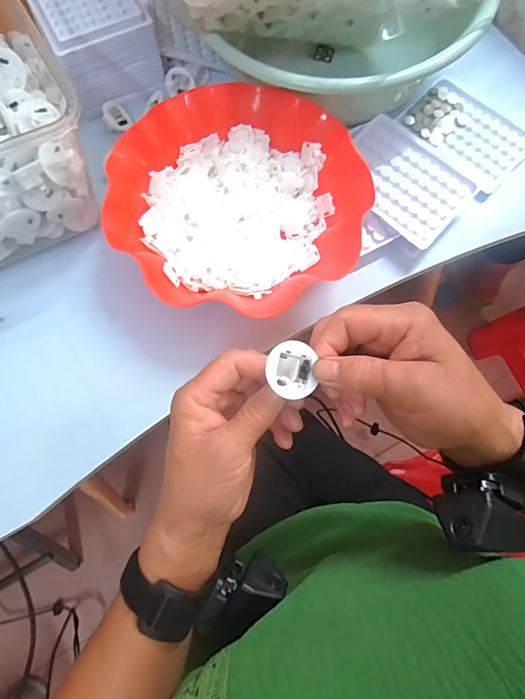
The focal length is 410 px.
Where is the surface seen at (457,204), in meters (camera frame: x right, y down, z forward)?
(0.190, -0.141, 0.400)

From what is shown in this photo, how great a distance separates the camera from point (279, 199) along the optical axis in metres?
0.402

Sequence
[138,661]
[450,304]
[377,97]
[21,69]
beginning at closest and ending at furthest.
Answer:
[138,661], [21,69], [377,97], [450,304]

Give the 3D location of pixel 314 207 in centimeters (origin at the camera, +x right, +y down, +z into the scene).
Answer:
(5.1, -14.0, 40.2)

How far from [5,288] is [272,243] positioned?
25.9 cm

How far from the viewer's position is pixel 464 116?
0.446 meters

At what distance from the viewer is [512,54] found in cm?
46.3

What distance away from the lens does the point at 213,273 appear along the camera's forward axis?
0.365m

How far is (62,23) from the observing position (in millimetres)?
384

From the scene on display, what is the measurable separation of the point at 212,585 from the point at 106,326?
237 millimetres

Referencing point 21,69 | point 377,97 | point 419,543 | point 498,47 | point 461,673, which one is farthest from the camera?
point 498,47

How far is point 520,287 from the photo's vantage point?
120.1cm

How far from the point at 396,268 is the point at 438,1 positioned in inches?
9.19

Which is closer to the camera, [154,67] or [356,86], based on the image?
[356,86]

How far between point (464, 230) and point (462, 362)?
25.6 cm

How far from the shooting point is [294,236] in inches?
16.03

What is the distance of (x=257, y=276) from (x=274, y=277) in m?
0.015

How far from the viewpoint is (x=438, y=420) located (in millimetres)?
215

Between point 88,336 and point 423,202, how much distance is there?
0.344m

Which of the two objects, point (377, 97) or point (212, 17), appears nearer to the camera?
point (212, 17)

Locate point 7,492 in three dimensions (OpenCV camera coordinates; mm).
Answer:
(-206, 116, 332)

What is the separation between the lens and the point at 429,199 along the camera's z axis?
0.401m

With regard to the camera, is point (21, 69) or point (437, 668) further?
point (21, 69)
